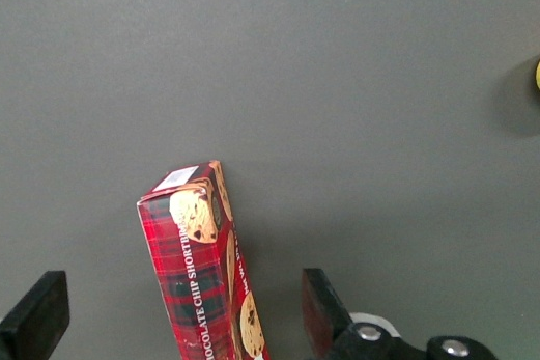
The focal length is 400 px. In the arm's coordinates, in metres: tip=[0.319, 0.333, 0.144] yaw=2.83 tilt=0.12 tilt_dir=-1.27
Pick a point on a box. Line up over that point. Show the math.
Box: pixel (186, 217)
Spot straight below the gripper: (196, 230)
Gap right in the picture: about -0.005 m
Gap up in the picture: about 0.007 m
Picture right, in the arm's axes = (cos(yaw), sin(yaw)) = (cos(2.83), sin(2.83)) = (-0.952, 0.307)
Picture up, in the arm's axes = (-sin(yaw), cos(yaw)) = (-0.307, -0.952)
Move = gap right * picture right + gap up * picture up = -0.005 * (-0.952, 0.307) + 0.007 * (-0.307, -0.952) = (0.003, -0.008) m
Goal = tip + move = (0.319, 0.333) + (0.003, -0.008) = (0.322, 0.325) m
Length of the move = sqrt(0.003^2 + (-0.008)^2) = 0.009 m
Lined up to begin with (within 0.02 m)? 0.009 < 0.02, so yes
